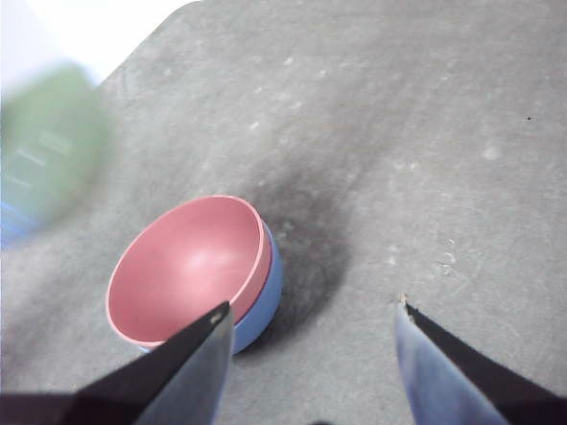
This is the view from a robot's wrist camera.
side shift to align with the pinkish-red bowl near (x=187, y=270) (centimeters; positive means right) = -12.8
gripper approach distance the pinkish-red bowl (centimeters) = 27.9
